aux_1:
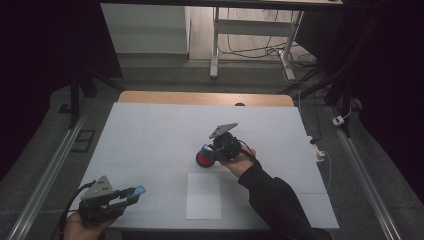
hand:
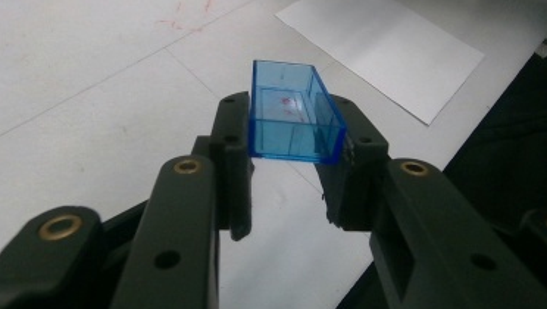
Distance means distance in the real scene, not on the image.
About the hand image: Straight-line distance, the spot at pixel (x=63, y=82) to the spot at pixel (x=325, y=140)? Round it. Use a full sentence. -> Measured in 3D, the distance from the spot at pixel (x=63, y=82) to the spot at pixel (x=325, y=140) is 20 cm.
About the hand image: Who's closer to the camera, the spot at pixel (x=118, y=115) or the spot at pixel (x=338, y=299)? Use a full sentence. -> Between the spot at pixel (x=118, y=115) and the spot at pixel (x=338, y=299), the lens is nearest to the spot at pixel (x=338, y=299).
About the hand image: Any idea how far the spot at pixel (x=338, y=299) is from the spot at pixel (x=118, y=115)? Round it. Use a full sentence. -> A straight line from the spot at pixel (x=338, y=299) to the spot at pixel (x=118, y=115) would be 17 cm long.
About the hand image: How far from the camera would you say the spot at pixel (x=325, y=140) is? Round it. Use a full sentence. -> The distance between the lens and the spot at pixel (x=325, y=140) is 9 cm.
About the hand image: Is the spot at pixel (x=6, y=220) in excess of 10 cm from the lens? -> yes
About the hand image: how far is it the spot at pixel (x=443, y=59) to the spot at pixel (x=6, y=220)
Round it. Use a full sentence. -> The actual distance between the spot at pixel (x=443, y=59) and the spot at pixel (x=6, y=220) is close to 32 cm.
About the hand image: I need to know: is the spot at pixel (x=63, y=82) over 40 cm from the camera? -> no
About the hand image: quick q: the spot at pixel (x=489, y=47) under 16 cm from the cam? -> no
